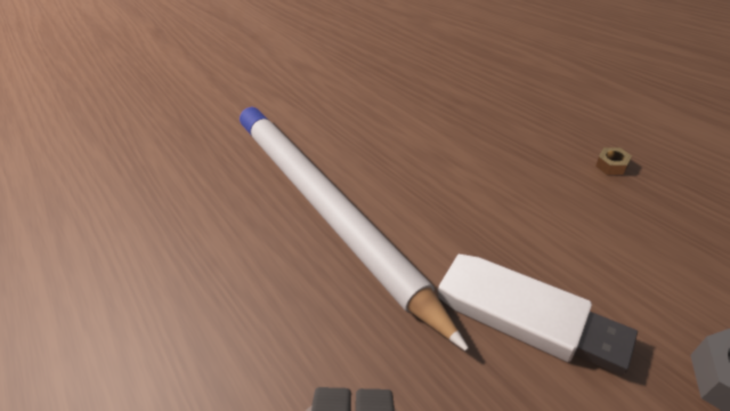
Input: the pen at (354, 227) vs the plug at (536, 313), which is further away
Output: The pen
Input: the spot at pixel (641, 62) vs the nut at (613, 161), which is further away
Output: The spot at pixel (641, 62)
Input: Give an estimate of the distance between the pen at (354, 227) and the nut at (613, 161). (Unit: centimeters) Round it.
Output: Approximately 10 cm
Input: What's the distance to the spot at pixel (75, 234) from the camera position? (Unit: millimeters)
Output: Approximately 176 mm
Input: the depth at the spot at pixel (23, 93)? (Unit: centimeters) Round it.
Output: Approximately 27 cm
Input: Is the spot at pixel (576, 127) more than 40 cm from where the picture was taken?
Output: No
